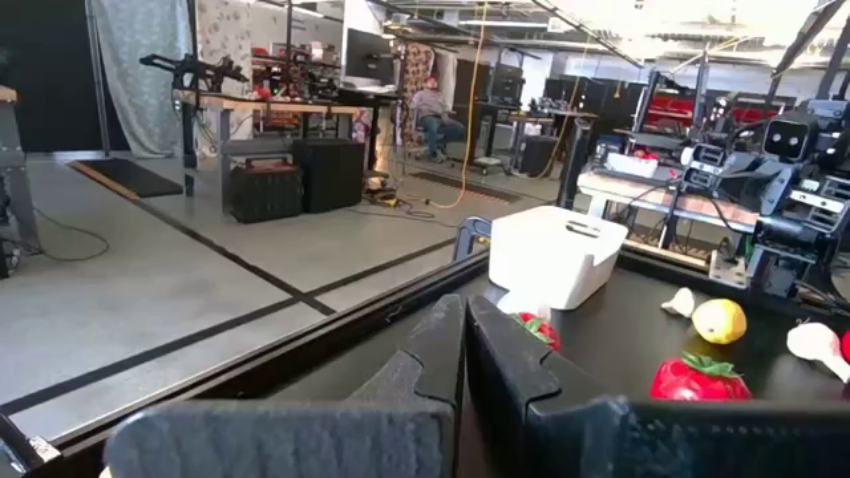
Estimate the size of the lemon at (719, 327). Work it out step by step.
True size ~ 5.1 cm
Edge pixels: (719, 299), (719, 343)
Size in the image = 343 - 299 = 44 px
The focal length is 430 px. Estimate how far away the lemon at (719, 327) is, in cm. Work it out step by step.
Depth = focal length * true size / size in the image = 430 * 5.1 / 44 = 49.8 cm
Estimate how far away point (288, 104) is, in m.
2.976
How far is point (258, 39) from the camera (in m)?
4.181
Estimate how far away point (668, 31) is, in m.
4.404
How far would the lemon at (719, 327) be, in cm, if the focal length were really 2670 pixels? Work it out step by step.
Depth = focal length * true size / size in the image = 2670 * 5.1 / 44 = 309.5 cm
